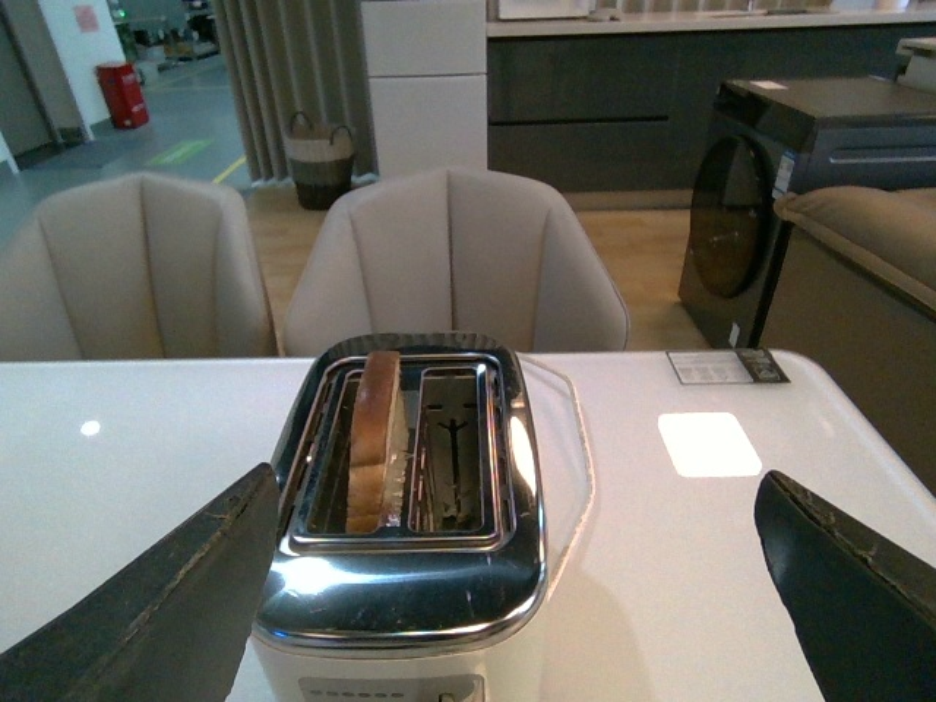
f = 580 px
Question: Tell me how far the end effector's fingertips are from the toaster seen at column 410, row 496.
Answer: 219 mm

